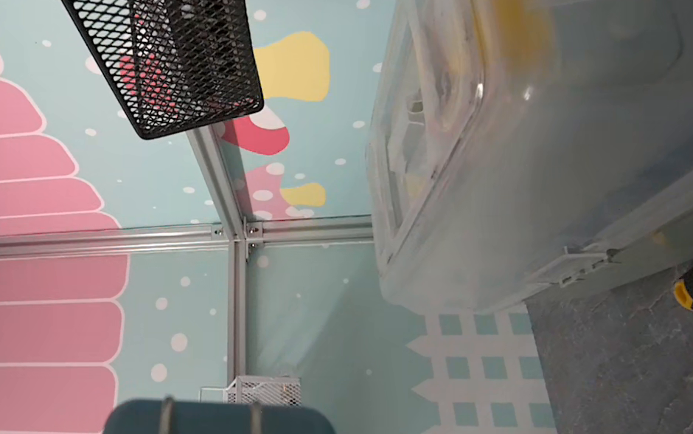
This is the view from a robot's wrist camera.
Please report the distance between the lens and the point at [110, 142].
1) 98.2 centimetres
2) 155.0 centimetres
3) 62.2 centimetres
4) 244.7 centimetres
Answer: 3
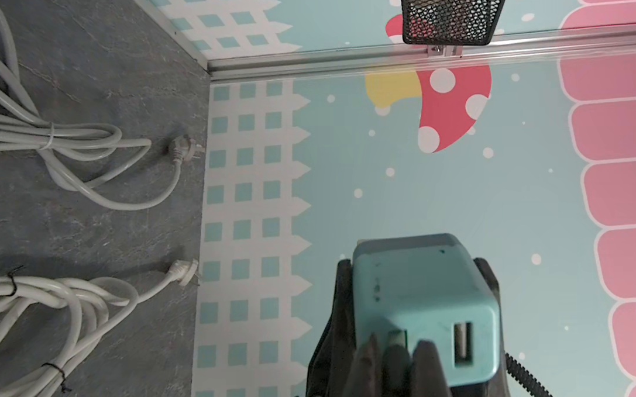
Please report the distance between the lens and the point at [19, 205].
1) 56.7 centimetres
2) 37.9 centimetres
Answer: 2
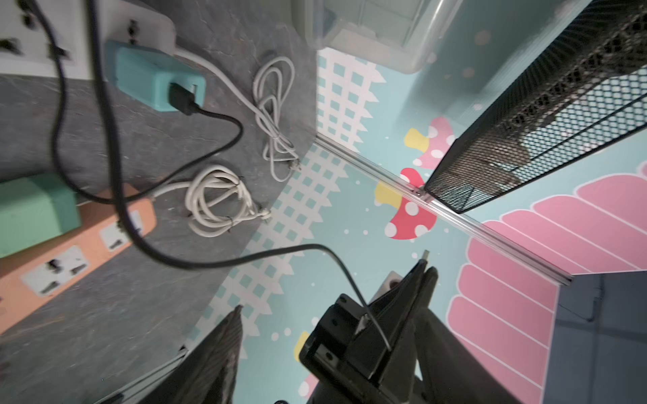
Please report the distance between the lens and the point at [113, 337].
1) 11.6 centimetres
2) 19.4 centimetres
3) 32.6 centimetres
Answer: 3
